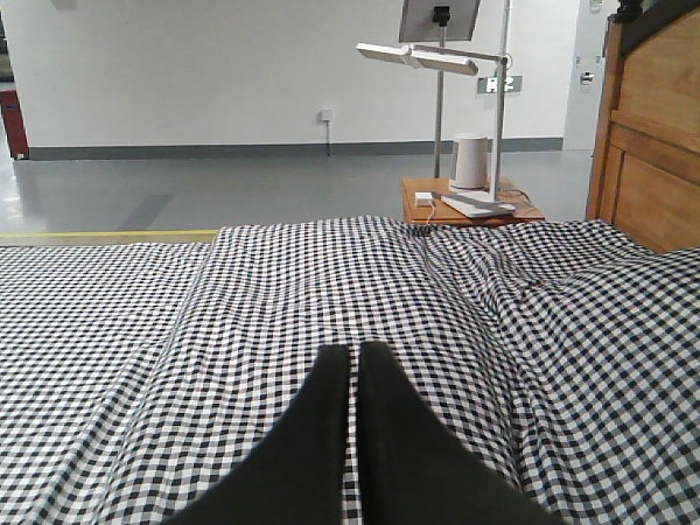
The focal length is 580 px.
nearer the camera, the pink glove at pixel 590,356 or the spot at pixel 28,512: not in frame
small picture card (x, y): not in the image
